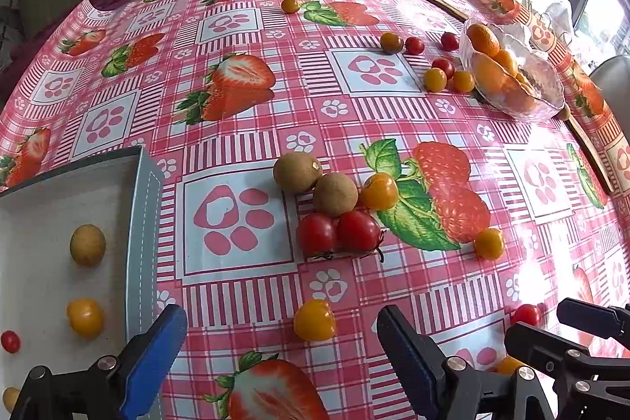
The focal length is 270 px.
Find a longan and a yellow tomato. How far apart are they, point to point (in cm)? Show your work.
Longan: at (87, 244), depth: about 13.6 cm
Yellow tomato: at (380, 191), depth: about 13.9 cm
Gap across the image: about 17.5 cm
Depth gap = 13.9 - 13.6 = 0.3 cm
Total distance = sqrt(gap across the image^2 + depth gap^2) = sqrt(17.5^2 + 0.3^2) = 17.5 cm
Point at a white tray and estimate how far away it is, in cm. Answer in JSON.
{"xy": [138, 214], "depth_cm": 13.1}
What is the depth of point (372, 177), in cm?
14.2
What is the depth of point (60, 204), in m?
0.17
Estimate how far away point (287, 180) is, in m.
0.14
